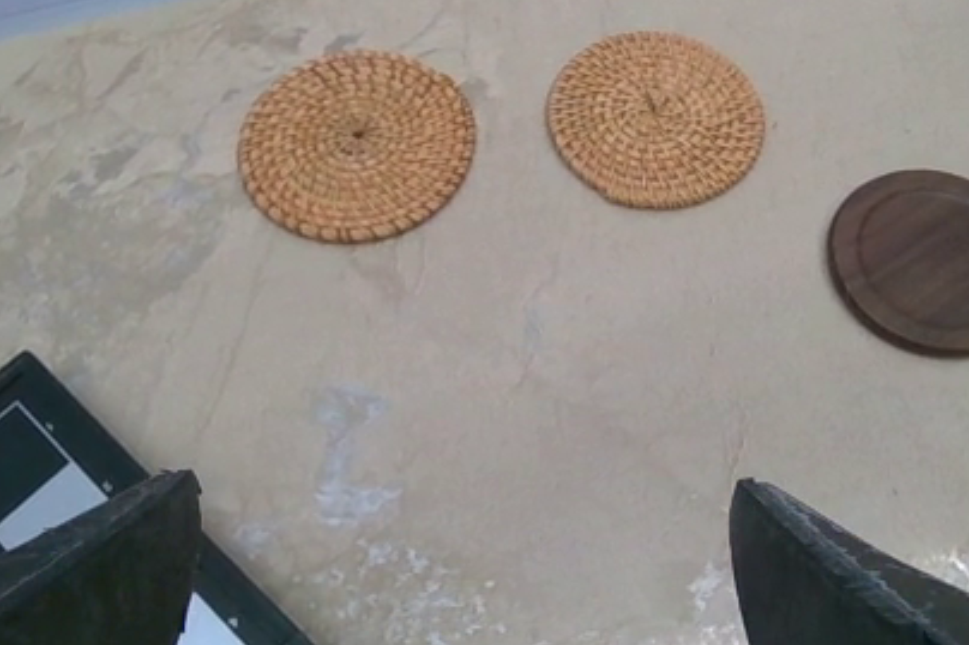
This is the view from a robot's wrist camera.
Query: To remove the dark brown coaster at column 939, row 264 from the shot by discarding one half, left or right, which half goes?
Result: Right
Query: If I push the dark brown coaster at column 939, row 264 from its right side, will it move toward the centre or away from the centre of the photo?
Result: Toward the centre
